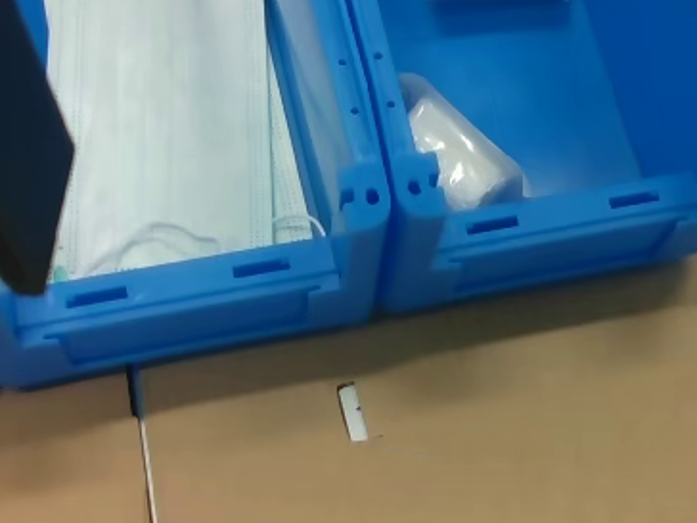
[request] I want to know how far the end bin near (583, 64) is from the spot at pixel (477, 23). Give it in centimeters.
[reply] Approximately 5.4 centimeters
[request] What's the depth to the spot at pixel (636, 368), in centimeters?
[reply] Approximately 48.9 centimeters
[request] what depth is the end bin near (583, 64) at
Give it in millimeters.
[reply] Approximately 563 millimeters
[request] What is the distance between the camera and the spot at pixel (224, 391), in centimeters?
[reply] Approximately 47.9 centimeters
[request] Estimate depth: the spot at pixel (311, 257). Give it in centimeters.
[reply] Approximately 44.6 centimeters
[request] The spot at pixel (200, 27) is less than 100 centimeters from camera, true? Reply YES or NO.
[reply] YES
